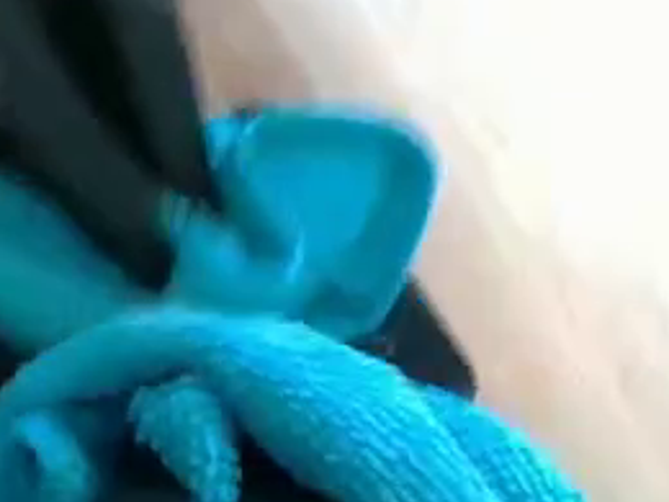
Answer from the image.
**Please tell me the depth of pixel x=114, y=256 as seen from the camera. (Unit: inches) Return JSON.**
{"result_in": 4.8}

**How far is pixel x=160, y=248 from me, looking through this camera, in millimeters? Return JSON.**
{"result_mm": 123}

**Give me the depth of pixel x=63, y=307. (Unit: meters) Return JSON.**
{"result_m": 0.115}

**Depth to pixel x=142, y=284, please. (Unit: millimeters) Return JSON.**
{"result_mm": 122}

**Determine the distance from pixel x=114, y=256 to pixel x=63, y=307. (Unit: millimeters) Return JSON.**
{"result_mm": 11}

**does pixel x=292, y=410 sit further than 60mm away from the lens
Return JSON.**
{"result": true}

